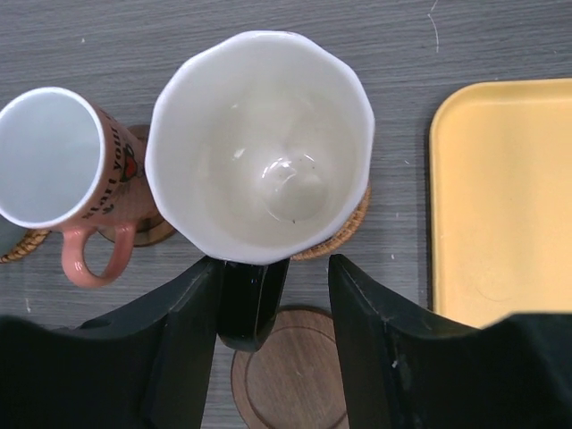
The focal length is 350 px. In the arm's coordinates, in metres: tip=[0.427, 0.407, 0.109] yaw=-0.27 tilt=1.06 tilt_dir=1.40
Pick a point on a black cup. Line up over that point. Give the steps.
Black cup: pixel (251, 308)
Where the gripper would land: (276, 260)
Gap right in the image ≈ -0.005 m
Gap up in the image ≈ -0.019 m
Image right, in the arm's axes = (cos(yaw), sin(yaw)) = (cos(-0.27), sin(-0.27)) = (0.964, -0.267)
Image up, in the arm's axes = (-sin(yaw), cos(yaw)) = (0.267, 0.964)
Move = gap right × image right + gap up × image up = -0.005 × (0.964, -0.267) + (-0.019) × (0.267, 0.964) = (-0.010, -0.017) m
Target = tip + move = (0.427, 0.407) + (-0.010, -0.017) = (0.417, 0.390) m
Distance to move = √((-0.010)² + (-0.017)²) = 0.01972 m
Already lined up (within 0.02 m)? 0.01972 < 0.02, so yes
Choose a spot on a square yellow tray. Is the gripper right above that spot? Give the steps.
Square yellow tray: pixel (500, 197)
Where the gripper would land: (276, 260)
Gap right in the image ≈ 0.127 m
Gap up in the image ≈ 0.042 m
Image right, in the arm's axes = (cos(yaw), sin(yaw)) = (cos(-0.27), sin(-0.27)) = (0.964, -0.267)
Image up, in the arm's axes = (-sin(yaw), cos(yaw)) = (0.267, 0.964)
Move = gap right × image right + gap up × image up = 0.127 × (0.964, -0.267) + 0.042 × (0.267, 0.964) = (0.134, 0.007) m
Target = tip + move = (0.427, 0.407) + (0.134, 0.007) = (0.561, 0.414) m
Distance to move = √(0.134² + 0.007²) = 0.134 m
Lined up (within 0.02 m)? 0.134 ≥ 0.02, so no
